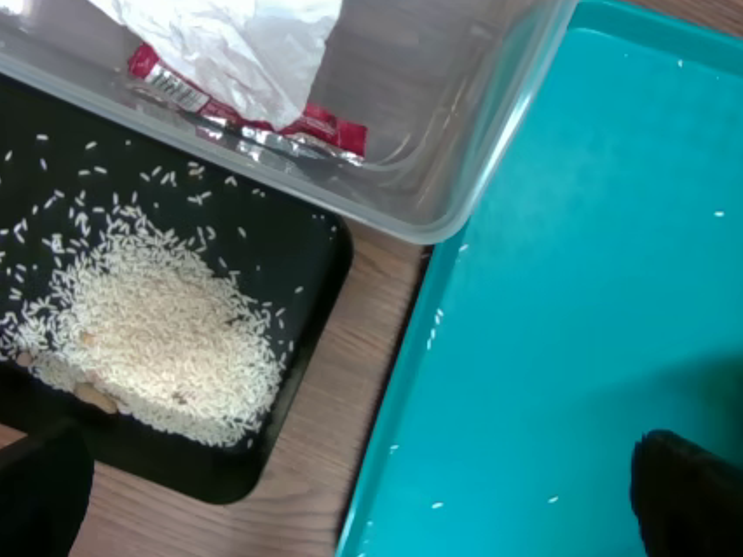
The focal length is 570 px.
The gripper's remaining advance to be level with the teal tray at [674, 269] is 9.0 inches.
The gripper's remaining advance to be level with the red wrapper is 8.5 inches.
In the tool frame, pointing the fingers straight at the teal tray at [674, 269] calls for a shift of 7.3 inches to the right and 3.4 inches down.
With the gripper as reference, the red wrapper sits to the left.
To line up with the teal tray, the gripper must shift right.
